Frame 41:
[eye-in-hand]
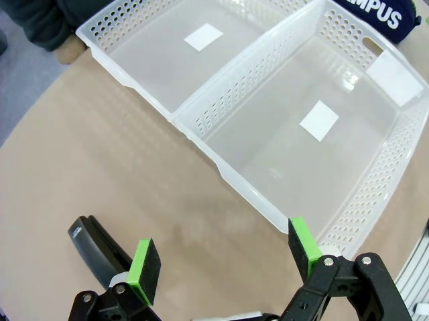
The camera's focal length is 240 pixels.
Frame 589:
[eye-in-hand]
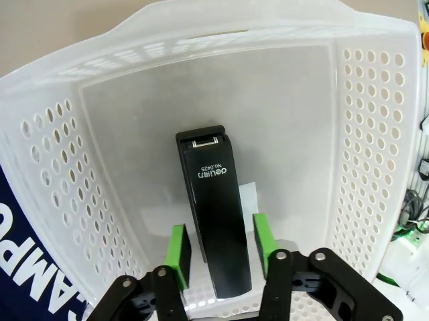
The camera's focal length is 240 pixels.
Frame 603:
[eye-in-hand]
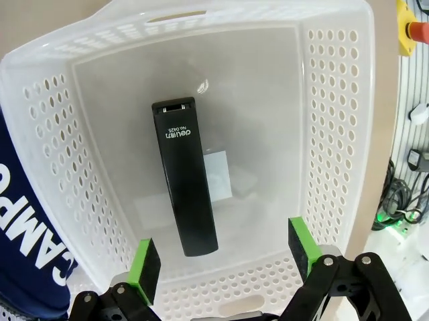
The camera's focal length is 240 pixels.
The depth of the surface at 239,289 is 10 inches.
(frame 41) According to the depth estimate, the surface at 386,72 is 11 inches from the camera.
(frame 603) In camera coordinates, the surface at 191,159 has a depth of 7 inches.
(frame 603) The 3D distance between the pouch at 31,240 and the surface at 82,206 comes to 3 inches.
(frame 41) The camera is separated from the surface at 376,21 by 12 inches.
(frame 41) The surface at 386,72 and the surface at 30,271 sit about 22 inches from each other.
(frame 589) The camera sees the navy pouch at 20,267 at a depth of 5 inches.
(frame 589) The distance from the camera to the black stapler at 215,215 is 6 inches.
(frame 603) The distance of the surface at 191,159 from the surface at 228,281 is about 7 inches.
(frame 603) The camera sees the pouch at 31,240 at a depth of 7 inches.
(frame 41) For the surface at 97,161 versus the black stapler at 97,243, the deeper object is the surface at 97,161.
